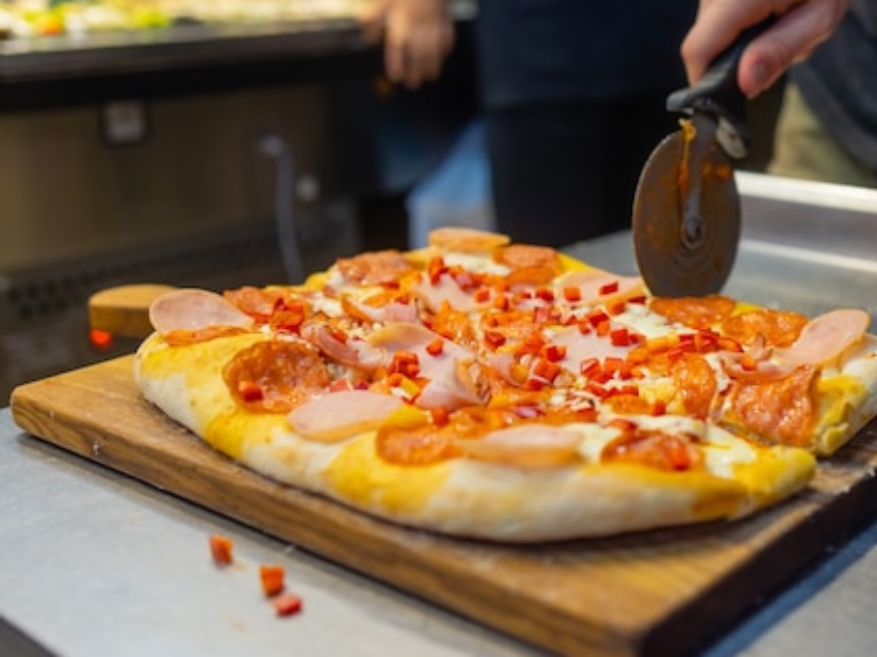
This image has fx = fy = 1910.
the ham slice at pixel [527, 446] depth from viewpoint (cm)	85.6
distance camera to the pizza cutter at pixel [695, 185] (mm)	1161
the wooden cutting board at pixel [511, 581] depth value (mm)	816
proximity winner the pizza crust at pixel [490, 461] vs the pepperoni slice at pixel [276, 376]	pizza crust
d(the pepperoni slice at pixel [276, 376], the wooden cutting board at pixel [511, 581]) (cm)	22.9
